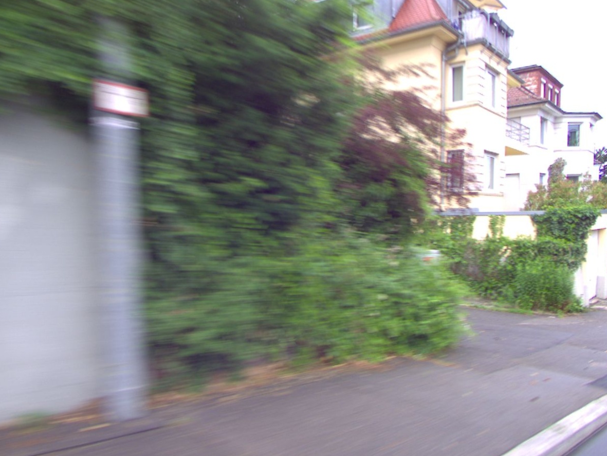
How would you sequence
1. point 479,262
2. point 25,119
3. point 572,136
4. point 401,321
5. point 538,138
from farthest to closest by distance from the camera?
point 572,136
point 538,138
point 479,262
point 401,321
point 25,119

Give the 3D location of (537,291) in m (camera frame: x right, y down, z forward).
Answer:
(5.90, 1.57, 13.74)

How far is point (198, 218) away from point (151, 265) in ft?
2.04

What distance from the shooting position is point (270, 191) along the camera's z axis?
5.02 meters

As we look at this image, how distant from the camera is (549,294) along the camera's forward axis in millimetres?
13699

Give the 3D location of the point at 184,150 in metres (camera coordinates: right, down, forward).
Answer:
(-0.93, -0.58, 3.92)

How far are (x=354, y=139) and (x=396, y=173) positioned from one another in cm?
83

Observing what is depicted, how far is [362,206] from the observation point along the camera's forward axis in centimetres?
818

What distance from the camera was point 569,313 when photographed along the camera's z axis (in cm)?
1320

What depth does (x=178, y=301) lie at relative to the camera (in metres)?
4.32

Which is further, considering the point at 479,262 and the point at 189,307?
the point at 479,262

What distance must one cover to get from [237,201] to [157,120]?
1.36m

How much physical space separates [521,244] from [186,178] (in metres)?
12.3

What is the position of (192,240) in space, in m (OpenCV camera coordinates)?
(-0.97, 0.11, 4.39)

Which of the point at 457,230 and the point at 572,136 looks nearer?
the point at 457,230

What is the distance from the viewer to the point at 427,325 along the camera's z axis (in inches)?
257

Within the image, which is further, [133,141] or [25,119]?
[133,141]

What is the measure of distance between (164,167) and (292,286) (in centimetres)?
205

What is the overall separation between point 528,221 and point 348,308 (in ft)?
35.5

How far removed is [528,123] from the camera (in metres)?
30.0

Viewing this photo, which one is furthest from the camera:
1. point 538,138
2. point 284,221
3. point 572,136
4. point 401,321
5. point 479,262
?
point 572,136

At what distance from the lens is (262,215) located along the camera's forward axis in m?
5.10

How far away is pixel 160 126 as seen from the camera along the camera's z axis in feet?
12.8
